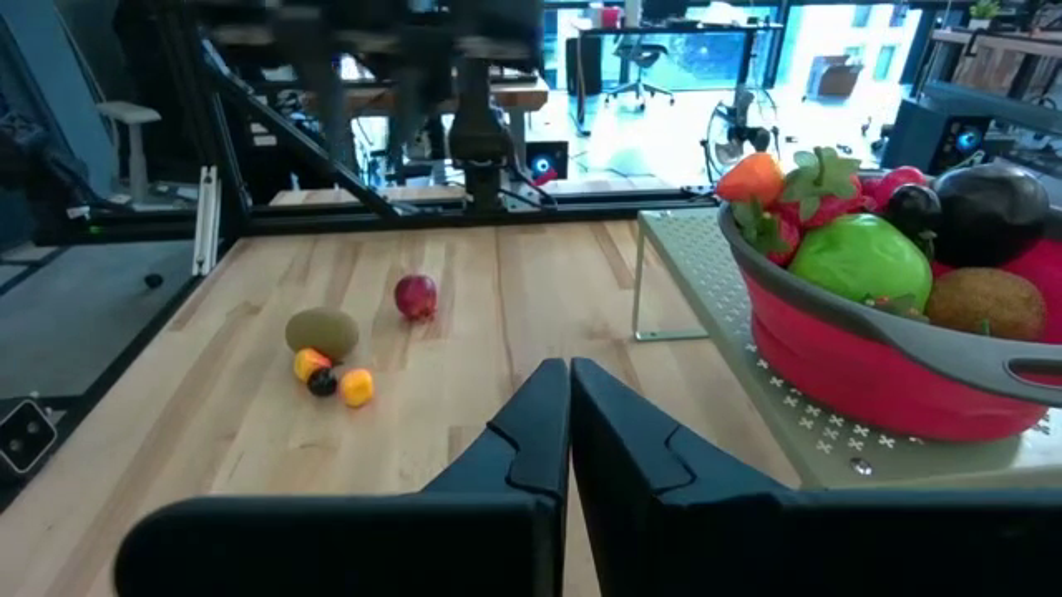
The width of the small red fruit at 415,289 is 44 mm.
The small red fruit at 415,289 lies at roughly 578 mm from the camera.
